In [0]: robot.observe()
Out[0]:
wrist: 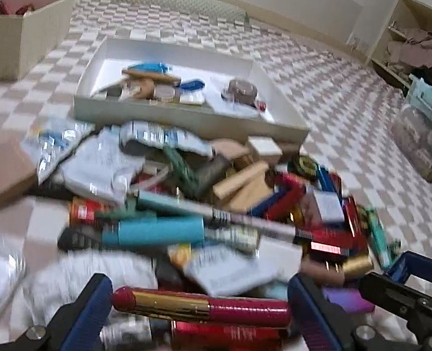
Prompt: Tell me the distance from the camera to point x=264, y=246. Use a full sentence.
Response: The depth of point x=264, y=246 is 0.222 m.

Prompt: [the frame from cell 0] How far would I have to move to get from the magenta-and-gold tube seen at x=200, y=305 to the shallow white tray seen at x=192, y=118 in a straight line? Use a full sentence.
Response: The straight-line distance between the magenta-and-gold tube seen at x=200, y=305 and the shallow white tray seen at x=192, y=118 is 0.246 m.

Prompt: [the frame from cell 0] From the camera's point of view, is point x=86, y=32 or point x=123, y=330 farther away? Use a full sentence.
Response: In terms of distance to the camera, between point x=123, y=330 and point x=86, y=32 the larger belongs to point x=86, y=32.

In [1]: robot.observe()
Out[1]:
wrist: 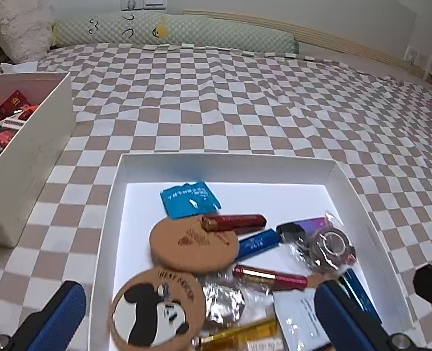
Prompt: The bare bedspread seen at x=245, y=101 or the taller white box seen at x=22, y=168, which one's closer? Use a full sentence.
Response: Between the taller white box seen at x=22, y=168 and the bare bedspread seen at x=245, y=101, the lens is nearest to the taller white box.

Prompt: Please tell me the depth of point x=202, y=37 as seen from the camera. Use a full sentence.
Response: Seen from the camera, point x=202, y=37 lies at a depth of 0.856 m.

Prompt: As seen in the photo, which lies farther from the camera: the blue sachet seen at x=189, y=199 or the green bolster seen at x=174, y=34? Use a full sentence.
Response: Comparing how far the blue sachet seen at x=189, y=199 and the green bolster seen at x=174, y=34 are from the camera, the farther is the green bolster.

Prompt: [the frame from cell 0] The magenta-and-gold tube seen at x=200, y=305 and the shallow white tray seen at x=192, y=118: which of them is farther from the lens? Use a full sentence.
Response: Given the magenta-and-gold tube seen at x=200, y=305 and the shallow white tray seen at x=192, y=118, the farther one from the lens is the shallow white tray.

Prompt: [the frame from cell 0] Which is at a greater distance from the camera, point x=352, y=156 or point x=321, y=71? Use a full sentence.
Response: Comparing how far point x=352, y=156 and point x=321, y=71 are from the camera, the farther is point x=321, y=71.

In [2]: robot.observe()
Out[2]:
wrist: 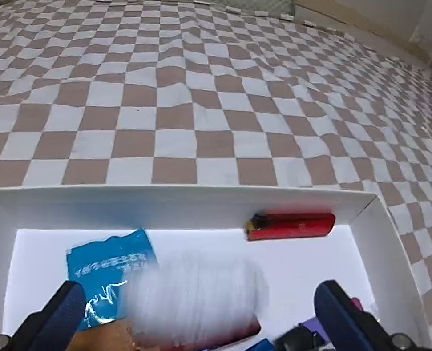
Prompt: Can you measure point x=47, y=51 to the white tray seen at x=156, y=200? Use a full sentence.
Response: distance from point x=47, y=51 to the white tray seen at x=156, y=200 is roughly 0.361 m

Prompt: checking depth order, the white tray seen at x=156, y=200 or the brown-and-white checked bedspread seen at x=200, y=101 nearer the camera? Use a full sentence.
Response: Comparing the white tray seen at x=156, y=200 and the brown-and-white checked bedspread seen at x=200, y=101, the smaller distance from the camera belongs to the white tray.

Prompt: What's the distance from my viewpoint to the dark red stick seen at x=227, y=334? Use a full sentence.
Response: The camera is separated from the dark red stick seen at x=227, y=334 by 0.141 m.

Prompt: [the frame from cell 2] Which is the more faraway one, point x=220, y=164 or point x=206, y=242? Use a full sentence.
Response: Between point x=220, y=164 and point x=206, y=242, the greater distance from the camera belongs to point x=220, y=164.

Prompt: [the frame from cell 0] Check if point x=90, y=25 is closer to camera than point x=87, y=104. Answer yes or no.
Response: no

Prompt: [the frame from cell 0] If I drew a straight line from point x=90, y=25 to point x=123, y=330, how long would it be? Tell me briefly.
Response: Straight-line distance, point x=90, y=25 to point x=123, y=330: 0.780 m.

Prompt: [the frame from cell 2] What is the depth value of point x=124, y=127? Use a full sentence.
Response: From the lens, point x=124, y=127 is about 0.261 m away.

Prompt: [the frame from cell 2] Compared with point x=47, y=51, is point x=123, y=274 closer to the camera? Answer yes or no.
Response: yes

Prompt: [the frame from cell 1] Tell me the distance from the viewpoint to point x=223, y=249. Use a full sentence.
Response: From where the picture was taken, point x=223, y=249 is about 0.277 m away.

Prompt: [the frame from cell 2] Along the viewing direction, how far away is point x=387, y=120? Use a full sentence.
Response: Measured from the camera, point x=387, y=120 is 0.435 m away.

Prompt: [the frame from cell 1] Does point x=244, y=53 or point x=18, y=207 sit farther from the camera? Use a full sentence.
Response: Comparing point x=244, y=53 with point x=18, y=207, the object at greater depth is point x=244, y=53.

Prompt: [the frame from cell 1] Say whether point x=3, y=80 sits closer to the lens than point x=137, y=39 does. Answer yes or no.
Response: yes

